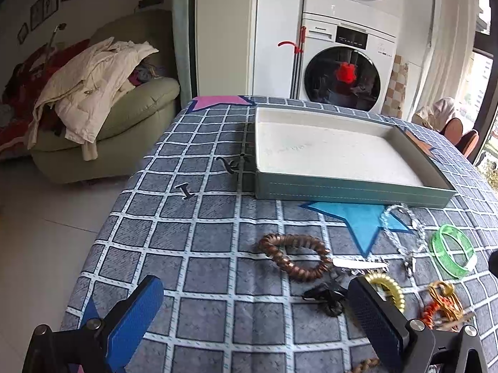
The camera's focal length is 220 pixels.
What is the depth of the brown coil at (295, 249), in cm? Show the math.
Physical size ≈ 5.1 cm
Edge pixels: (278, 233), (322, 275)
Size in the image = sqrt((322 - 278)^2 + (275 - 233)^2) = 61 px
Distance from the camera = focal length * physical size / size in the image = 220 * 5.1 / 61 = 18.4 cm
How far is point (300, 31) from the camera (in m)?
0.803
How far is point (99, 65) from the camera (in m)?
0.647
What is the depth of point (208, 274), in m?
0.174
